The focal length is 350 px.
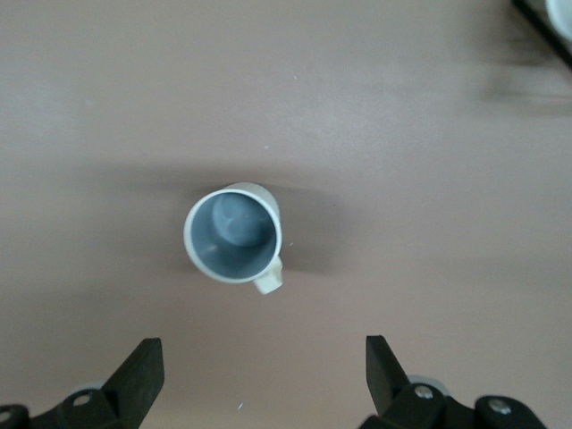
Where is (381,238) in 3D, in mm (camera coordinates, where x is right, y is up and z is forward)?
(105, -25, 392)

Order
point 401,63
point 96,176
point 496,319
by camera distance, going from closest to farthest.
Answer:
point 401,63
point 96,176
point 496,319

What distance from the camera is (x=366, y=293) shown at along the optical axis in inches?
15.95

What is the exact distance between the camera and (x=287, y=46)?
0.351m

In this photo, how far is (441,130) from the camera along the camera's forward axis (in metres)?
0.367

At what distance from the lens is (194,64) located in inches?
13.96

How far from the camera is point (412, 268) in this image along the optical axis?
0.399m

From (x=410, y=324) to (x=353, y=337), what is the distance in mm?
70

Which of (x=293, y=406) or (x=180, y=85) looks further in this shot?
(x=293, y=406)

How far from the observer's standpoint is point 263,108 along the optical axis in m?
0.363

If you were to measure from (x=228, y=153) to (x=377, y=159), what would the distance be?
0.161m

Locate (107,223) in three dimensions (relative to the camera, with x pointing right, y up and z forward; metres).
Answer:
(-0.204, -0.009, 0.389)

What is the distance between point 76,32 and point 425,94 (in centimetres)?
36.5

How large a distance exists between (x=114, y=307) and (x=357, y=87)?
1.224 feet

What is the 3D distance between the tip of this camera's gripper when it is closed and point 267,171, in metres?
0.239

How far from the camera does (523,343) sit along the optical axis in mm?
418

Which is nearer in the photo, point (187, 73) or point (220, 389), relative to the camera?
point (187, 73)

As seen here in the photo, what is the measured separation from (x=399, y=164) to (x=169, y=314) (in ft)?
1.040

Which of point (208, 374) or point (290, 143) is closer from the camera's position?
point (290, 143)

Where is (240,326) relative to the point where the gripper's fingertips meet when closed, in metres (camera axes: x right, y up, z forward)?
(-0.046, -0.073, 0.251)

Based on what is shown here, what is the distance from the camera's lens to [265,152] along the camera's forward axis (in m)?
0.373

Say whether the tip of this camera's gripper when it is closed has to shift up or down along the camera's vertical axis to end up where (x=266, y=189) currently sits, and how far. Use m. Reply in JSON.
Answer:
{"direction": "up", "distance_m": 0.089}

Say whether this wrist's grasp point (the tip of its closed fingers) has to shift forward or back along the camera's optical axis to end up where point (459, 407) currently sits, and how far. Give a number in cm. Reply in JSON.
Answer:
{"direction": "back", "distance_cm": 6.0}

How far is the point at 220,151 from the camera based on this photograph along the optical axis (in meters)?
0.373

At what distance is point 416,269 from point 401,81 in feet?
0.681

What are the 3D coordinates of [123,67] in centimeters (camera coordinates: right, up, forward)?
(-17.0, 15.4, 35.5)

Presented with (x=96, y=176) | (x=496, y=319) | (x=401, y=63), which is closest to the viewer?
(x=401, y=63)
